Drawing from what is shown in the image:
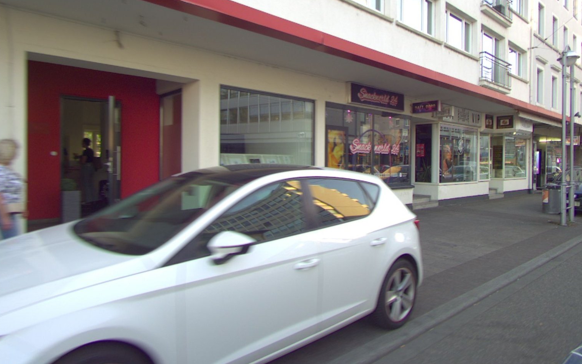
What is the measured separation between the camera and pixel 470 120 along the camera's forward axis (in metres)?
14.0

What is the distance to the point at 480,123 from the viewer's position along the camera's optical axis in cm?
1457

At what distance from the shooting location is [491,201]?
1432 cm

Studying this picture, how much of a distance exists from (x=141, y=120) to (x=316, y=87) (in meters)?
3.92

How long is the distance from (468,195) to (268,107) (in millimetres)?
8689

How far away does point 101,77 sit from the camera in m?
7.33

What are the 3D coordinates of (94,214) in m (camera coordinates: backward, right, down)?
(-3.12, -1.64, 0.26)

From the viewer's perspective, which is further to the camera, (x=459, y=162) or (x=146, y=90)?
(x=459, y=162)

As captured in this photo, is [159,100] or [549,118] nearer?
[159,100]

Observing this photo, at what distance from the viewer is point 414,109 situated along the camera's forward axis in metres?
11.4

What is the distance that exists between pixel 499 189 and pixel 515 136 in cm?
267

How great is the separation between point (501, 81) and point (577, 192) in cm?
687

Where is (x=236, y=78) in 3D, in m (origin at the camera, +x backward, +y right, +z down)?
(-7.19, -1.06, -1.92)

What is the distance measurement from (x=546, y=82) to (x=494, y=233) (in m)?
16.7

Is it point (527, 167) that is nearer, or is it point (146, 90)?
point (146, 90)

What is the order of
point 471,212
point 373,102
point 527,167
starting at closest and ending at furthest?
point 373,102 → point 471,212 → point 527,167

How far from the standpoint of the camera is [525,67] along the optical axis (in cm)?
1884

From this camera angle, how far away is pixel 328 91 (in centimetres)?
893

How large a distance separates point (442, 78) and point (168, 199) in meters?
8.45

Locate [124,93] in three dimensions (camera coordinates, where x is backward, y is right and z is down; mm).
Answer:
(-7672, -3452, -1768)

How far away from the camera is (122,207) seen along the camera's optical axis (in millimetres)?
2923

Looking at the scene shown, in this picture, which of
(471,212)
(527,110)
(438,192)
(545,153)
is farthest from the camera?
(545,153)

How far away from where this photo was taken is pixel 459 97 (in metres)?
12.1
